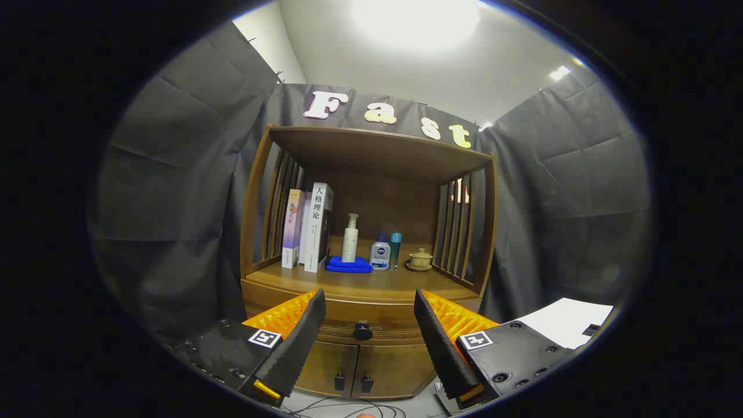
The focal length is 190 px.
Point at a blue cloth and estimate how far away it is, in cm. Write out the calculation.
Pixel: (360, 266)
Edge pixels: (326, 264), (370, 265)
Apparent size = sqrt((370 - 326)**2 + (265 - 264)**2) = 44 px
Real size ~ 12.7 cm
Distance from the camera = focal length * real size / apparent size = 190 * 12.7 / 44 = 54.8 cm
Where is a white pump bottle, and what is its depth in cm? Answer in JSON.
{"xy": [352, 233], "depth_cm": 58.4}
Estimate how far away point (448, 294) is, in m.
0.379
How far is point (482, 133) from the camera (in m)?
1.369
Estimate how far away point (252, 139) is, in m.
0.839
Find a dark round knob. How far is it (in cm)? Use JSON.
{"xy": [362, 332], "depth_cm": 27.8}
